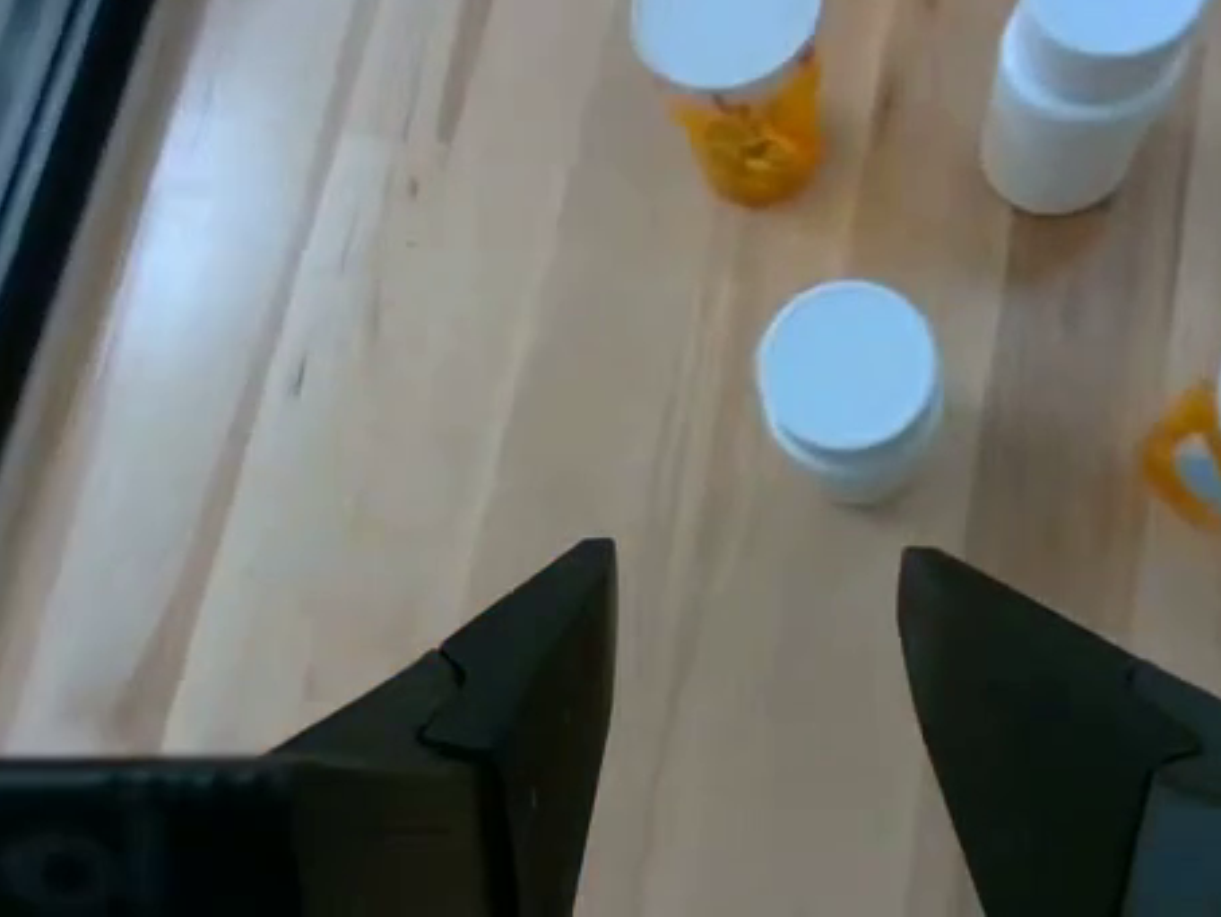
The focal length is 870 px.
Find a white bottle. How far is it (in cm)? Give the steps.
Position in the image: (1112, 4)
Edges: (1002, 44), (1172, 98)
Apparent size = sqrt((1172 - 1002)^2 + (98 - 44)^2) = 178 px
Real size: about 3.9 cm
Depth = focal length * real size / apparent size = 870 * 3.9 / 178 = 19.1 cm
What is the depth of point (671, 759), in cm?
23.5
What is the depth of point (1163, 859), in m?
0.055
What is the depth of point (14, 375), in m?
0.304
